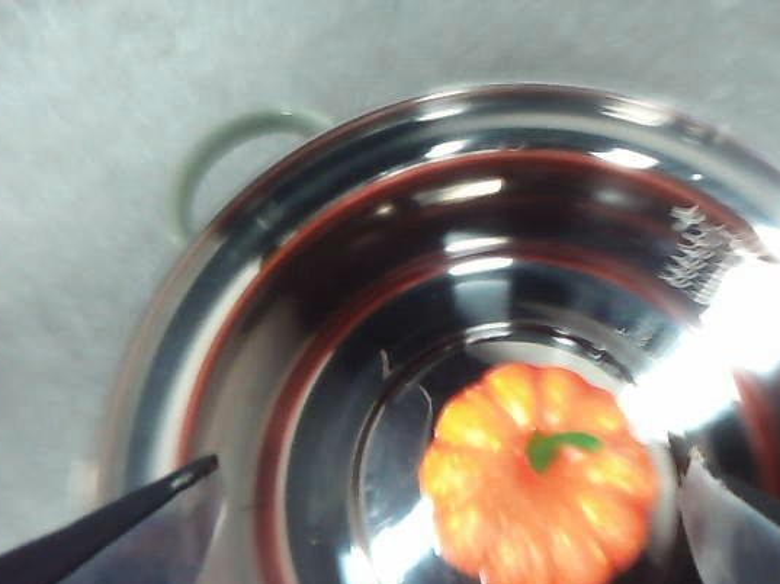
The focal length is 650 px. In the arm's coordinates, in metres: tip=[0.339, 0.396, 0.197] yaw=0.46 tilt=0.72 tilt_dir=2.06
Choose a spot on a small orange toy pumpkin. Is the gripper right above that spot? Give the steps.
Small orange toy pumpkin: pixel (543, 484)
Going straight down, the gripper lands at: (458, 510)
Offset right in the picture ≈ 0.026 m
Offset up in the picture ≈ 0.007 m
Picture right, in the arm's axes = (cos(yaw), sin(yaw)) = (cos(0.46), sin(0.46)) = (0.896, 0.444)
Picture up, in the arm's axes = (-sin(yaw), cos(yaw)) = (-0.444, 0.896)
Move = offset right × picture right + offset up × picture up = 0.026 × (0.896, 0.444) + 0.007 × (-0.444, 0.896) = (0.020, 0.018) m
New position = tip + move = (0.339, 0.396) + (0.020, 0.018) = (0.359, 0.414) m
Length of the move = √(0.020² + 0.018²) = 0.027 m
Lined up (within 0.02 m)? 0.027 ≥ 0.02, so no
